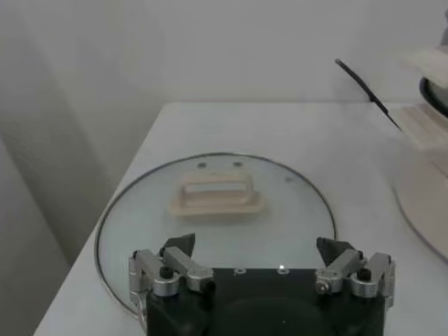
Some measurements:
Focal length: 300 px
the surface at (x=261, y=46) or the surface at (x=413, y=234) farther away: The surface at (x=261, y=46)
the surface at (x=172, y=78) or the surface at (x=421, y=223) farther away: The surface at (x=172, y=78)
the surface at (x=445, y=56) or the surface at (x=179, y=35) farther away: The surface at (x=179, y=35)
